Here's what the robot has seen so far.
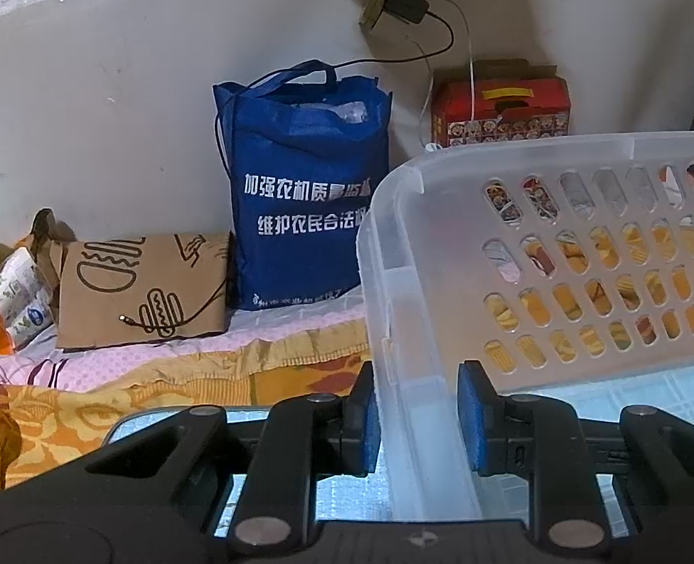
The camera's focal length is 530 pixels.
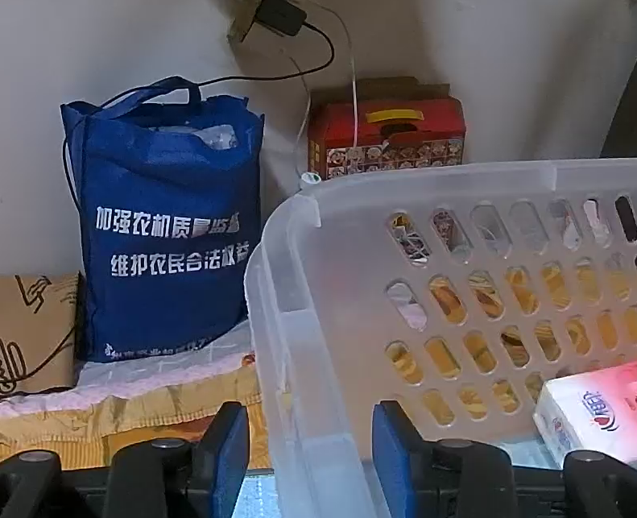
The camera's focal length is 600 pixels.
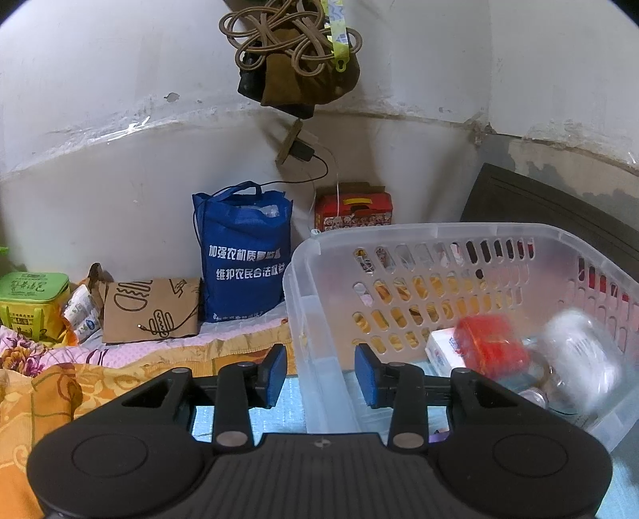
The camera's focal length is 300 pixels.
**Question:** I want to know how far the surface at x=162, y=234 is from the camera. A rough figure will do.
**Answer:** Its depth is about 78 cm.

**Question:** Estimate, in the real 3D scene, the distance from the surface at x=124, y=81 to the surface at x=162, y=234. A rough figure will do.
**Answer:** About 47 cm, straight-line.

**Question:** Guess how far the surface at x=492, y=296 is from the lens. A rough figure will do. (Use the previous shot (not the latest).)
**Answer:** It's 23 cm away.

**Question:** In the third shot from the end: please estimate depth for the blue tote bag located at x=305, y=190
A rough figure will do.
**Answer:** That's 77 cm.

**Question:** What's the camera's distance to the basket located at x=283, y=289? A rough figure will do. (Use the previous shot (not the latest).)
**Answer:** Estimated at 16 cm.

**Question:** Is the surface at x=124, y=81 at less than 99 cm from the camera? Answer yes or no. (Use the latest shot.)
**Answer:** yes

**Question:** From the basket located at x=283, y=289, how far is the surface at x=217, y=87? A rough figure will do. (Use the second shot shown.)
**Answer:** The distance is about 76 cm.

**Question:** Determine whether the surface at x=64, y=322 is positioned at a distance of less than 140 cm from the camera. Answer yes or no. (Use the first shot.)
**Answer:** yes

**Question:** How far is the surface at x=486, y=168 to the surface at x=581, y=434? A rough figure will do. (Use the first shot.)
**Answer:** The distance is about 14 cm.

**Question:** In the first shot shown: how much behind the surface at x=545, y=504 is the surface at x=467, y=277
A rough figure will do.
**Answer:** By about 15 cm.

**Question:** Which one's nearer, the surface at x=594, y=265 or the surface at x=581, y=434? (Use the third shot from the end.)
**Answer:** I'd say the surface at x=581, y=434.

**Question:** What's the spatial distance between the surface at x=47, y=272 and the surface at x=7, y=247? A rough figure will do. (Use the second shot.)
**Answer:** Estimated: 8 cm.

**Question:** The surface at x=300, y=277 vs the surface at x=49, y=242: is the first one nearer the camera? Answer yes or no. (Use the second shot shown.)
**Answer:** yes

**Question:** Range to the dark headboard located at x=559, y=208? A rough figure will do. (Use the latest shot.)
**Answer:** Roughly 77 cm from the viewpoint.

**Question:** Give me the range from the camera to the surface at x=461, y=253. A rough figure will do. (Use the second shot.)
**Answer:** Estimated at 22 cm.

